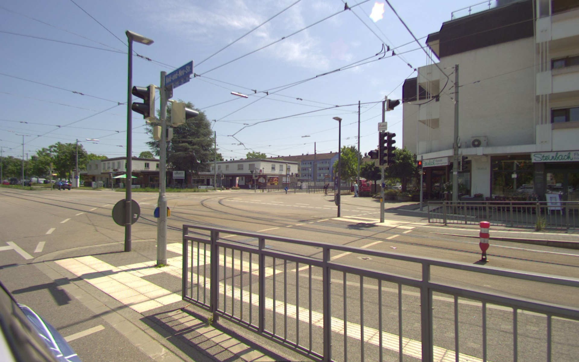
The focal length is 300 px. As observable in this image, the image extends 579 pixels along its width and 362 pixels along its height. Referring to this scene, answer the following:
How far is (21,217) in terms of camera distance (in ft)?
37.3

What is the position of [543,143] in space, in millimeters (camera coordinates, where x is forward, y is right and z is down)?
(15855, 13626, -1865)

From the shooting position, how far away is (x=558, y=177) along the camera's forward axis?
66.5ft

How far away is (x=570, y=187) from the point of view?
16430 millimetres

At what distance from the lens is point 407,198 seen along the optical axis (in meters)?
26.0

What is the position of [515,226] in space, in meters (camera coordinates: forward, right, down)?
(11.23, 8.60, 1.69)

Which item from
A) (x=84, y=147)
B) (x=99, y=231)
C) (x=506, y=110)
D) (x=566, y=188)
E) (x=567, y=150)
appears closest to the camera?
(x=99, y=231)

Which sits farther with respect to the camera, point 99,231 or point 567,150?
point 567,150

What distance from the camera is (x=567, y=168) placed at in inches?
656

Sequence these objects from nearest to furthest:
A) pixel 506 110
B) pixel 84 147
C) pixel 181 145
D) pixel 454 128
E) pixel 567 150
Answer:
pixel 567 150 < pixel 506 110 < pixel 454 128 < pixel 181 145 < pixel 84 147

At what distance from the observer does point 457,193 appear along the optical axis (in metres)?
17.4

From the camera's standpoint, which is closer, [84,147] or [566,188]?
[566,188]

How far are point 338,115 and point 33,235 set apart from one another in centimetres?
1180

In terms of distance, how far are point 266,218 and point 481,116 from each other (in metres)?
15.7

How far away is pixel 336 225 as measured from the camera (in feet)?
35.3

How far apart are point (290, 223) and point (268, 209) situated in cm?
545

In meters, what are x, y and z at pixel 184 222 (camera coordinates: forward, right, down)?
(11.33, -3.79, 1.55)

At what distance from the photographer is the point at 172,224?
10579mm

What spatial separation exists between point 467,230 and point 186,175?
62.9 metres

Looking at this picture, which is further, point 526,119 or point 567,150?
point 526,119

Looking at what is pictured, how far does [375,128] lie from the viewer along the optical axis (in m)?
12.7

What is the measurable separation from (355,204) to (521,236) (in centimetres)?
1500

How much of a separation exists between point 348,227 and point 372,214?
18.5ft
